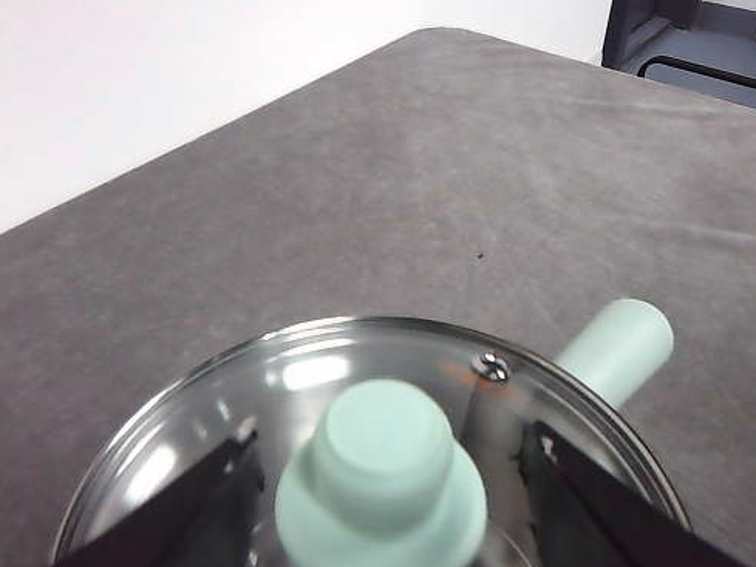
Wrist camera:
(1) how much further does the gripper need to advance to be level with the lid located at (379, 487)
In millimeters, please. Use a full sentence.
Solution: Along the tool axis, the lid located at (379, 487) sits beyond the tool tip by 19 mm.
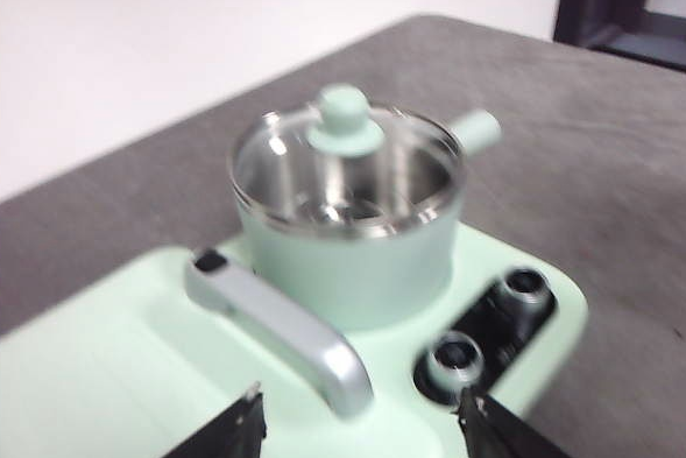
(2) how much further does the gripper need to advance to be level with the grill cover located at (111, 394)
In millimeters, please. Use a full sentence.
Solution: Along the tool axis, the grill cover located at (111, 394) sits beyond the tool tip by 147 mm.
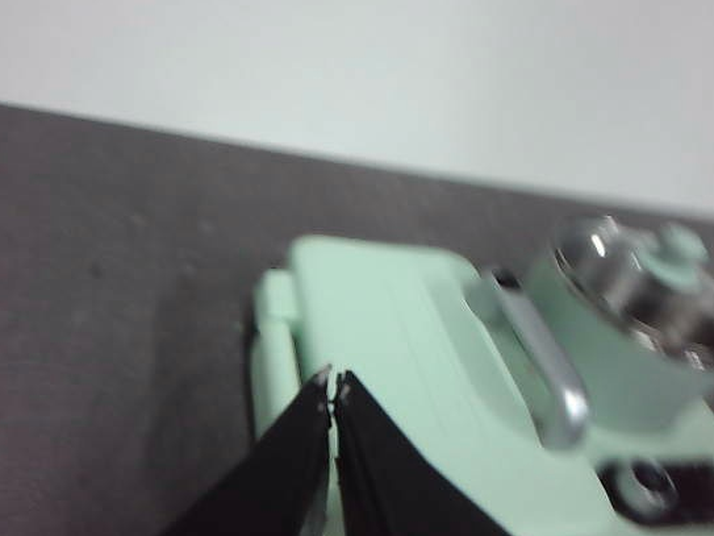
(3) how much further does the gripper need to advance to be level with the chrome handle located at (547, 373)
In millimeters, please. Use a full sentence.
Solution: Along the tool axis, the chrome handle located at (547, 373) sits beyond the tool tip by 209 mm.
